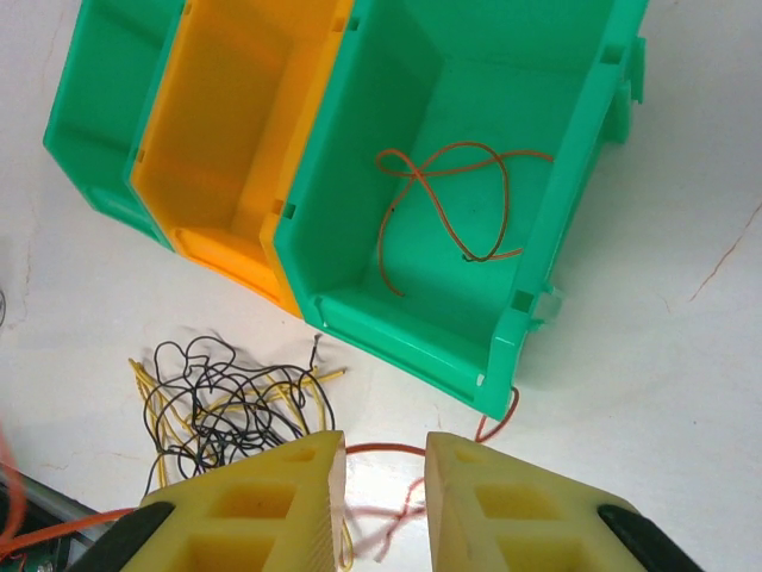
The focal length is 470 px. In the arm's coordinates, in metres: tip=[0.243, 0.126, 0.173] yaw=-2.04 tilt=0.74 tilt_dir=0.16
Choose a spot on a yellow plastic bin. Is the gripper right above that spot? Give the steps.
Yellow plastic bin: at (250, 64)
Spot straight below the gripper: (511, 394)
Gap right in the picture ≈ -0.167 m
Gap up in the picture ≈ 0.200 m
Picture right, in the arm's axes = (cos(yaw), sin(yaw)) = (cos(-2.04), sin(-2.04)) = (-0.452, -0.892)
Picture up, in the arm's axes = (-sin(yaw), cos(yaw)) = (0.892, -0.452)
Move = gap right * picture right + gap up * picture up = -0.167 * (-0.452, -0.892) + 0.200 * (0.892, -0.452) = (0.254, 0.059) m
Target = tip + move = (0.243, 0.126) + (0.254, 0.059) = (0.497, 0.185) m
Length of the move = sqrt(0.254^2 + 0.059^2) = 0.261 m
Lined up (within 0.02 m)? 0.261 >= 0.02, so no
